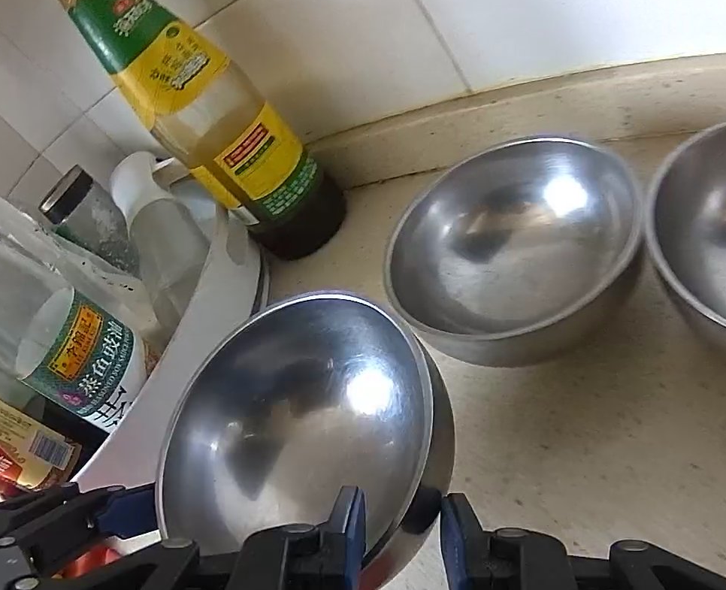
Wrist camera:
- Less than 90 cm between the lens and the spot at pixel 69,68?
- yes
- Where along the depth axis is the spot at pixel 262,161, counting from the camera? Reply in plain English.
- Somewhere near 34.4 cm.
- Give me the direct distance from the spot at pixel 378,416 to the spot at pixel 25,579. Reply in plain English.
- That's roughly 12.2 cm.
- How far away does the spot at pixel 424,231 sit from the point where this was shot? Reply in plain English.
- Estimated at 26.7 cm.
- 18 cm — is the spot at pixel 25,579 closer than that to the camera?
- yes
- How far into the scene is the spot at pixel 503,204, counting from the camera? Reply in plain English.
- Roughly 25.6 cm from the viewpoint.
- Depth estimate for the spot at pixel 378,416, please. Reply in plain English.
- That's 17.6 cm.
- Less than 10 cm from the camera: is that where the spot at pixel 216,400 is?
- no
